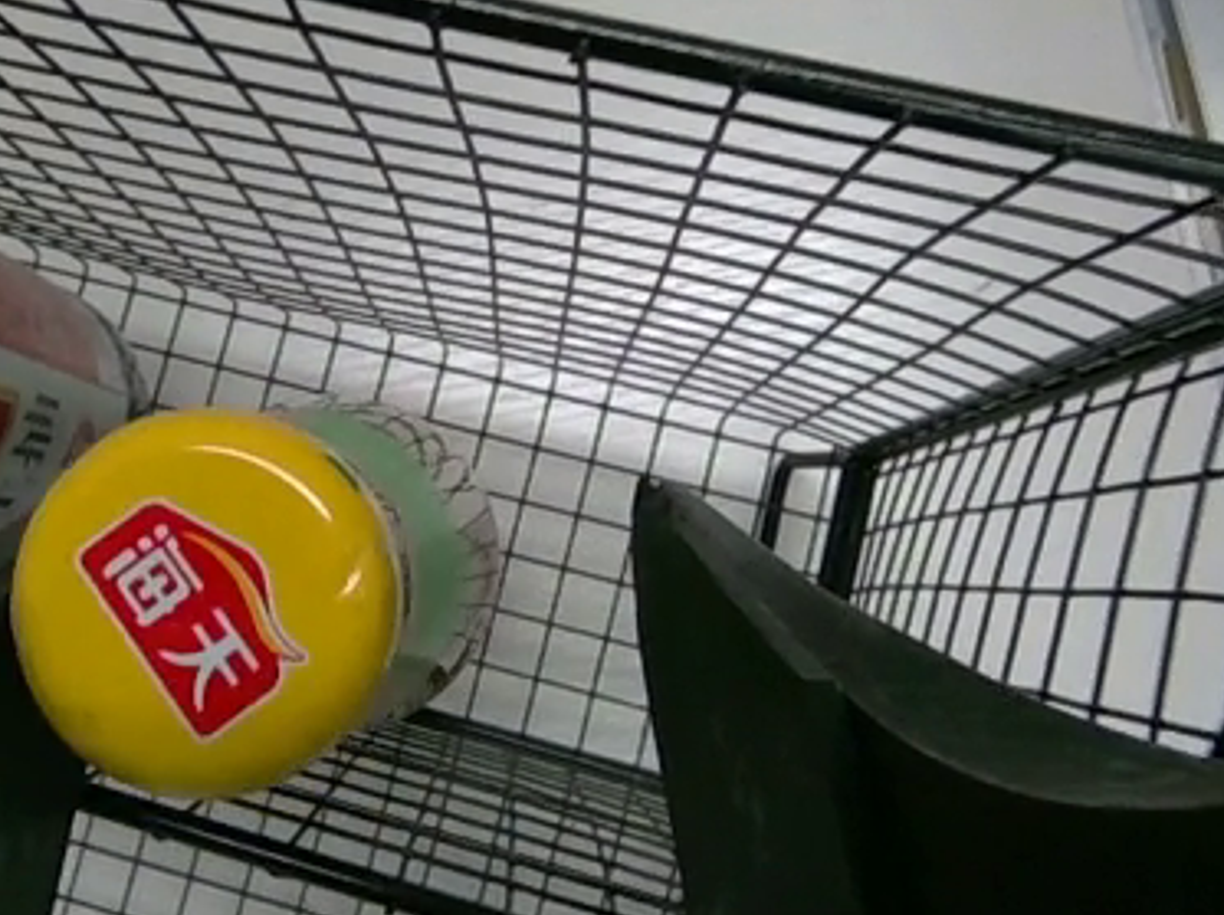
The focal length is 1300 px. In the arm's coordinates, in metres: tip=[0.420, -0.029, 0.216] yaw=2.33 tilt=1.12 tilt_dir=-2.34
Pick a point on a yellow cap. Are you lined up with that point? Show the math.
Yellow cap: at (205, 582)
Going straight down, the gripper lands at: (374, 514)
Gap right in the picture ≈ -0.010 m
Gap up in the picture ≈ -0.010 m
Picture right, in the arm's axes = (cos(yaw), sin(yaw)) = (cos(2.33), sin(2.33)) = (-0.688, 0.725)
Picture up, in the arm's axes = (-sin(yaw), cos(yaw)) = (-0.725, -0.688)
Move = gap right × picture right + gap up × picture up = -0.010 × (-0.688, 0.725) + (-0.010) × (-0.725, -0.688) = (0.014, 0.000) m
Goal = tip + move = (0.420, -0.029) + (0.014, 0.000) = (0.434, -0.029) m
Distance to move = √(0.014² + 0.000²) = 0.014 m
Lined up (within 0.02 m)? 0.014 < 0.02, so yes
